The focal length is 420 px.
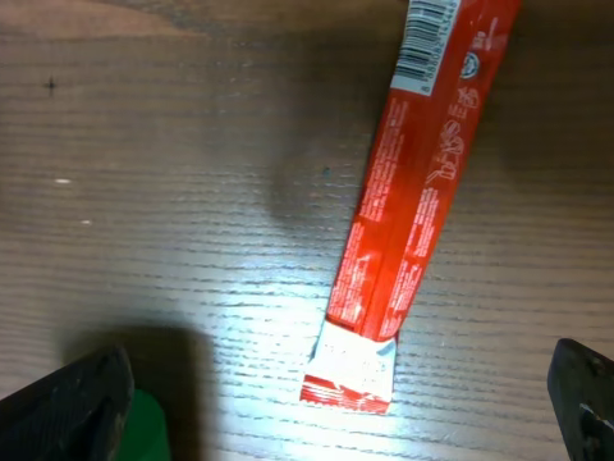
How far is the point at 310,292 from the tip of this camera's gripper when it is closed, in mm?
65

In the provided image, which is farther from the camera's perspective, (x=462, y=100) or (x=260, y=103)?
(x=260, y=103)

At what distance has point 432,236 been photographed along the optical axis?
138 mm

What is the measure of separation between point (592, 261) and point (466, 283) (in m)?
0.044

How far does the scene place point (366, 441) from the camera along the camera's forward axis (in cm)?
16.8

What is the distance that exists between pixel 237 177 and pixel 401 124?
62 millimetres

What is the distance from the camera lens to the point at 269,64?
5.69 inches

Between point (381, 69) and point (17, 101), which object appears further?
point (17, 101)

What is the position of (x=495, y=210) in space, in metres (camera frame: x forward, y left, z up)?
(0.141, -0.066, 0.007)

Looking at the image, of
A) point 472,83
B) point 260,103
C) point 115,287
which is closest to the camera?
point 472,83

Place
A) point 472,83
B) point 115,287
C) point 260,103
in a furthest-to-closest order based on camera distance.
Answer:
point 115,287 → point 260,103 → point 472,83

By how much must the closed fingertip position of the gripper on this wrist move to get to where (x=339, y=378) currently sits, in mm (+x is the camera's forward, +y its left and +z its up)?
(58, -6, -20)

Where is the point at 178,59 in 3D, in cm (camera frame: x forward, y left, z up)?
(15.0, 4.5, 6.1)

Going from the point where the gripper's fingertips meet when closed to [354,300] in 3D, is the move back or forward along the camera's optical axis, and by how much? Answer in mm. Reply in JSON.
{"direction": "forward", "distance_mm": 50}

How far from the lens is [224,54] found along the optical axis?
0.146m

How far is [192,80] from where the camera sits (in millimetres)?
150

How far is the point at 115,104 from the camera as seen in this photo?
15.7 cm

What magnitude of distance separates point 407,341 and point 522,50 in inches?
4.28

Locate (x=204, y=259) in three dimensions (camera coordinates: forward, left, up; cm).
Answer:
(16.3, 4.0, -1.1)

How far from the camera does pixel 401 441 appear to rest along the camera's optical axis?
0.541 ft

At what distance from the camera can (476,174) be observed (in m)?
0.140

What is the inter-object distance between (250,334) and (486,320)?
91 mm

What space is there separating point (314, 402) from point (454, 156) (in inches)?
4.10

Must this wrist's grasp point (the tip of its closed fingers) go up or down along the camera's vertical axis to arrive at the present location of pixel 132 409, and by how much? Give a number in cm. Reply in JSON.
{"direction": "down", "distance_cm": 3.8}

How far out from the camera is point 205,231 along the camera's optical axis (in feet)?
0.527

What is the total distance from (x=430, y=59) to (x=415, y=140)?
2.5cm
